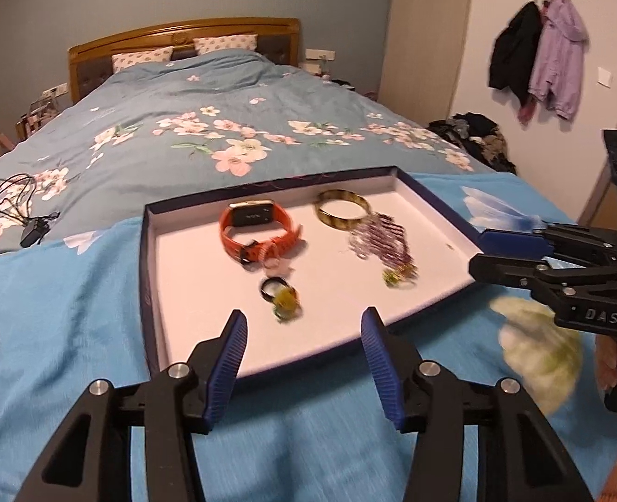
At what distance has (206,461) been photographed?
0.391 ft

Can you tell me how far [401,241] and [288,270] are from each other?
113 mm

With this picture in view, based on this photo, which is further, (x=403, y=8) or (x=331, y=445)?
(x=403, y=8)

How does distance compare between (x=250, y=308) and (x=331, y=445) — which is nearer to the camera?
(x=331, y=445)

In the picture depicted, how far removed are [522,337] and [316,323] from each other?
18.9 cm

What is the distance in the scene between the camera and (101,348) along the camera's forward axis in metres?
0.156

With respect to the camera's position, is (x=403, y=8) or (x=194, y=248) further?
(x=403, y=8)

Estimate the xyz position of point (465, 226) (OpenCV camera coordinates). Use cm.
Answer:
(16.5, -2.5, 26.6)

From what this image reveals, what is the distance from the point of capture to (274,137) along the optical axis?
0.645 m

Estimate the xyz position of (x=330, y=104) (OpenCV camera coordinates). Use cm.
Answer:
(8.6, -57.1, 101.4)

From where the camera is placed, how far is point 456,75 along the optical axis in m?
1.526

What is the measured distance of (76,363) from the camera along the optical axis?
14.0cm

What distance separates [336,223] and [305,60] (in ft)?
7.484

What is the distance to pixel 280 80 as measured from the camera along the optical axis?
1.392 metres

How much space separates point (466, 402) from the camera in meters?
0.065

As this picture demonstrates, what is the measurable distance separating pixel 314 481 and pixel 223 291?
150mm

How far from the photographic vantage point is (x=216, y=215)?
0.892 feet

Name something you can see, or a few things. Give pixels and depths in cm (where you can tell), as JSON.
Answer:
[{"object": "purple bead bracelet", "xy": [381, 241]}, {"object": "yellow-green bead charm", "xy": [286, 303], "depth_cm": 19.7}, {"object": "black ring", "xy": [270, 288]}, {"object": "bed", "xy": [208, 129]}, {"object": "orange watch", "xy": [256, 231], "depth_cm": 26.7}, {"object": "tortoiseshell bangle", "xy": [342, 208]}]
